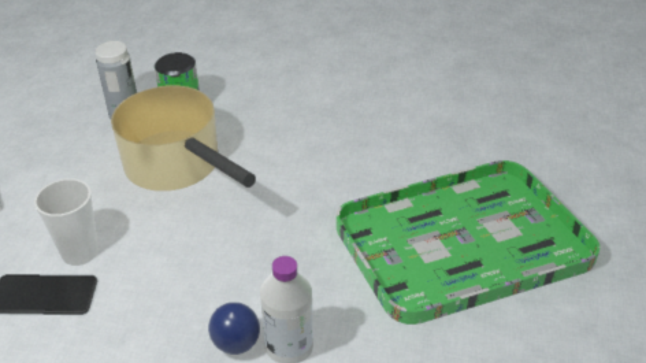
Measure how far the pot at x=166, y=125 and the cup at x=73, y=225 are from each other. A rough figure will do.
~0.35 metres
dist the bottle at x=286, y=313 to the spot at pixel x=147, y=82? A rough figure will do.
~0.74 metres
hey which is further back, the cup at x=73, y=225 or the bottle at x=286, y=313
the cup
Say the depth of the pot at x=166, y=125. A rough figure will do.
~1.30 metres
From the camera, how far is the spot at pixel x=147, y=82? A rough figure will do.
~1.44 metres
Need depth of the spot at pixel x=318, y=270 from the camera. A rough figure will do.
~1.06 metres
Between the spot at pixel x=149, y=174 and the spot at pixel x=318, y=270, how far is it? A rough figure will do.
~0.32 metres
